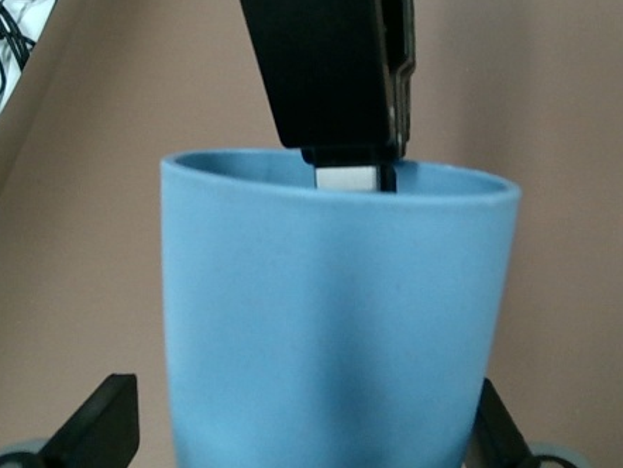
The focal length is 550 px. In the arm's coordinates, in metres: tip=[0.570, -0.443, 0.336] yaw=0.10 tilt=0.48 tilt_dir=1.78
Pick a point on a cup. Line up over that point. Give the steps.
Cup: pixel (333, 330)
Where the gripper would land: (301, 387)
Error right in the picture ≈ 0.014 m
Error up in the picture ≈ 0.010 m
Picture right, in the arm's axes = (cos(yaw), sin(yaw)) = (cos(0.10), sin(0.10)) = (0.995, 0.100)
Picture up, in the arm's axes = (-sin(yaw), cos(yaw)) = (-0.100, 0.995)
Move = error right × picture right + error up × picture up = 0.014 × (0.995, 0.100) + 0.010 × (-0.100, 0.995) = (0.013, 0.011) m
Target = tip + move = (0.570, -0.443) + (0.013, 0.011) = (0.583, -0.432) m
Distance to move = √(0.013² + 0.011²) = 0.017 m
Lined up before the move (within 0.02 m)? 0.017 < 0.02, so yes
